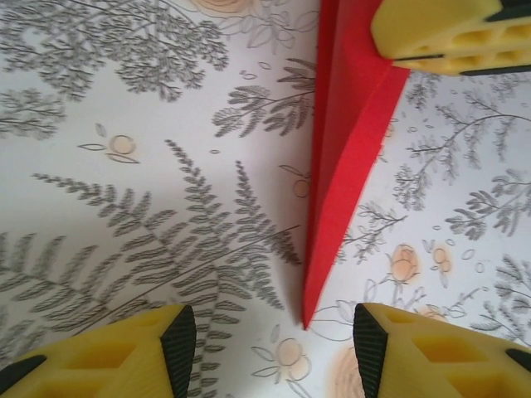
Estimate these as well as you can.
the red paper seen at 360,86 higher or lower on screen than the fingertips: higher
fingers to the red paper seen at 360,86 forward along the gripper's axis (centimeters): 5
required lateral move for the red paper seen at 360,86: right
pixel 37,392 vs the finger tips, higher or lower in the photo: lower
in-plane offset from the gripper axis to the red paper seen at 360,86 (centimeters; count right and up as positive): (3, 6)
